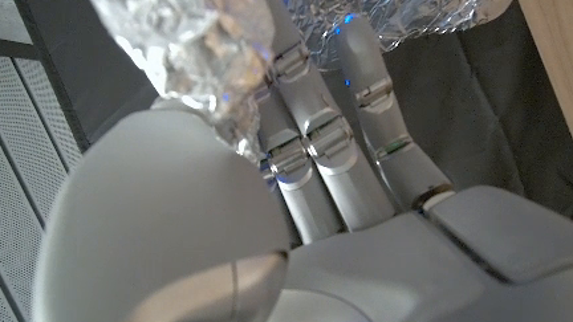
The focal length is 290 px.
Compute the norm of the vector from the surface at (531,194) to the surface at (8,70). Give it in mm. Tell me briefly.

Just about 1777 millimetres.

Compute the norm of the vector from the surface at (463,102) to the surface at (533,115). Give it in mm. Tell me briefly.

Just about 102 millimetres.

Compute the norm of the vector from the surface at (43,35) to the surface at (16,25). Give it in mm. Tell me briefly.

Just about 841 millimetres.

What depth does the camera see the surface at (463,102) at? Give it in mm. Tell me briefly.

About 485 millimetres.

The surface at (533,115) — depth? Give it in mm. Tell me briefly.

Its depth is about 466 millimetres.

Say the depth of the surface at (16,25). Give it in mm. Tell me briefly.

That's 1234 millimetres.

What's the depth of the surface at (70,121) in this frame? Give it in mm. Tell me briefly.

The camera is 680 millimetres from the surface at (70,121).

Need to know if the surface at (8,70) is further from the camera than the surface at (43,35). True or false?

true

